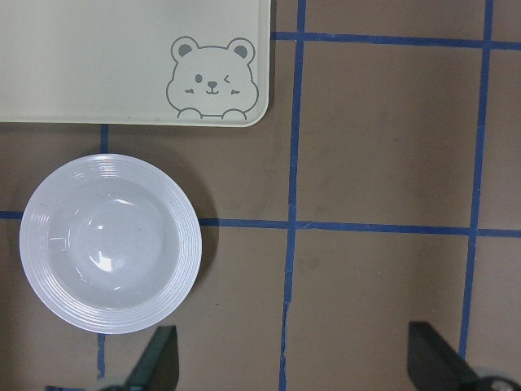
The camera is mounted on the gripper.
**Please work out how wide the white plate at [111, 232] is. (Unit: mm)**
approximately 221 mm

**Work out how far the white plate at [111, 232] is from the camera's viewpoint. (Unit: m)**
approximately 0.488 m

